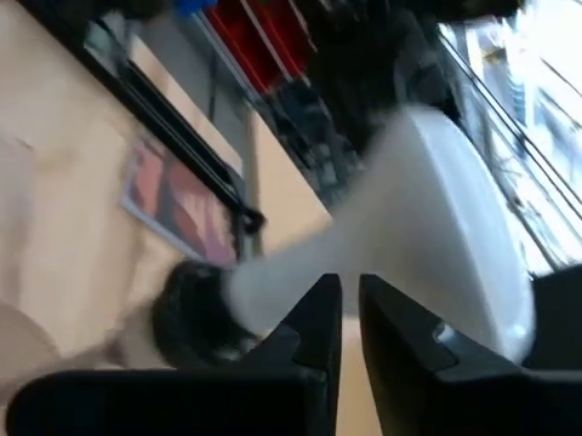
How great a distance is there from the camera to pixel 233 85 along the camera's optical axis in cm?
340.8

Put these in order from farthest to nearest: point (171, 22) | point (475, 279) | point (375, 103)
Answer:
point (171, 22) > point (375, 103) > point (475, 279)

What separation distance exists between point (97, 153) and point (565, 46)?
15.445ft

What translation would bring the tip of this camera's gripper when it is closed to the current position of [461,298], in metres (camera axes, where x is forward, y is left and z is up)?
(0.001, -0.033, -0.004)

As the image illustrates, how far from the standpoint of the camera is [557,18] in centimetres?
377.9

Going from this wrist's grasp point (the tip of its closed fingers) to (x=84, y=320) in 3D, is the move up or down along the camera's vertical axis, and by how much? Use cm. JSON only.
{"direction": "down", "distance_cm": 7.0}

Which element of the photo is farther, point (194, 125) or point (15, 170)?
point (194, 125)

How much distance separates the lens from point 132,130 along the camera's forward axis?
20.51 inches

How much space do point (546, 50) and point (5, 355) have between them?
16.471 ft

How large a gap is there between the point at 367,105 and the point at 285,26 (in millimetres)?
3069

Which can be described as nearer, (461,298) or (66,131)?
(461,298)

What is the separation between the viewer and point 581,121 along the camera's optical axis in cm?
369.0

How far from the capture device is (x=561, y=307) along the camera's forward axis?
107.6 centimetres

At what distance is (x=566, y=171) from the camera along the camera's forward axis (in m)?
3.91

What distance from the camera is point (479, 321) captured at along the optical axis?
0.11 meters

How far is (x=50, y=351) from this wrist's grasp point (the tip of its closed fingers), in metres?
0.30

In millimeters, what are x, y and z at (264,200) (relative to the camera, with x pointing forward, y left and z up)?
(827, 53, 37)

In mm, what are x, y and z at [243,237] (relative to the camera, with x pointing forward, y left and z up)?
(658, 79, -33)

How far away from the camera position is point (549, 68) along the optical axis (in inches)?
155.17

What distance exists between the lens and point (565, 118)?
3835 millimetres

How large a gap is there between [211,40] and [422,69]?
122.86 inches

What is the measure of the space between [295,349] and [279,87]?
3418mm

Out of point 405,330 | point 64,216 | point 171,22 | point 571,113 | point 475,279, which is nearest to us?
point 405,330

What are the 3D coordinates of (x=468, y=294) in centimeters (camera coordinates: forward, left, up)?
(10.8, -5.0, -2.2)

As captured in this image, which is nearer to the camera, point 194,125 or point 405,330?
point 405,330

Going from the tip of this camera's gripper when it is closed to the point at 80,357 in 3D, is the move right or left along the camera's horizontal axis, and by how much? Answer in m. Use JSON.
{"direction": "left", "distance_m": 0.189}

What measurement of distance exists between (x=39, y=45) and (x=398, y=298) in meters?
0.49
